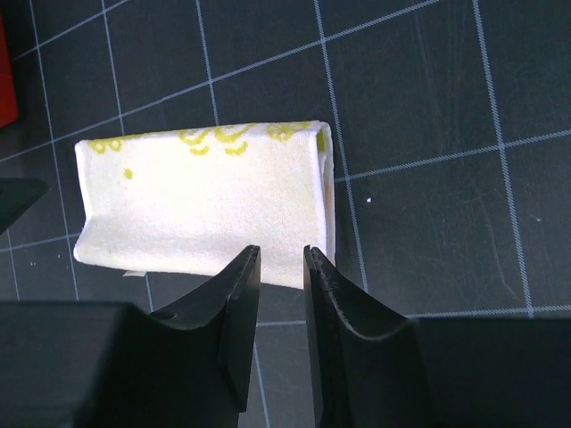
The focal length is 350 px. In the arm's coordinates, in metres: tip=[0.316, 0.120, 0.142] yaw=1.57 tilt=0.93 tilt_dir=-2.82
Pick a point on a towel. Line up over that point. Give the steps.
Towel: pixel (177, 201)
Going straight down, the gripper lands at: (349, 235)
Error right in the picture ≈ -0.148 m
Error up in the picture ≈ 0.027 m
Picture right, in the arm's axes = (cos(yaw), sin(yaw)) = (cos(1.57), sin(1.57)) = (0.001, 1.000)
Picture up, in the arm's axes = (-sin(yaw), cos(yaw)) = (-1.000, 0.001)
Move = error right × picture right + error up × picture up = -0.148 × (0.001, 1.000) + 0.027 × (-1.000, 0.001) = (-0.027, -0.148) m
Target = tip + move = (0.316, 0.120) + (-0.027, -0.148) = (0.289, -0.028) m
Length of the move = √((-0.027)² + (-0.148)²) = 0.150 m
Lined up to begin with (within 0.02 m)? 0.150 ≥ 0.02, so no
